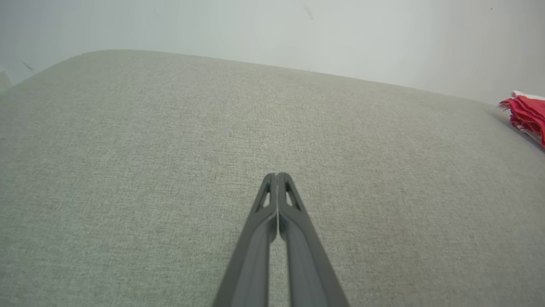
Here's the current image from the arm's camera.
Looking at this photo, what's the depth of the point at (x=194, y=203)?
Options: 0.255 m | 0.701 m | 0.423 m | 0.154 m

0.154 m

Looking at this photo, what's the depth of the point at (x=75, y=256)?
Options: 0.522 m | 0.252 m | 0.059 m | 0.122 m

0.122 m

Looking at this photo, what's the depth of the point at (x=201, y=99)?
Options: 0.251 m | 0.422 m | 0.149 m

0.251 m

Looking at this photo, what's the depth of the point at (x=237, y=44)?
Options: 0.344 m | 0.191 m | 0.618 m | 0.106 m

0.618 m

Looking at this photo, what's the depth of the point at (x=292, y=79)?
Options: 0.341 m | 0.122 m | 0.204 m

0.341 m

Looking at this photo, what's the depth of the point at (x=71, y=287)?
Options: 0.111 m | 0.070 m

0.111 m

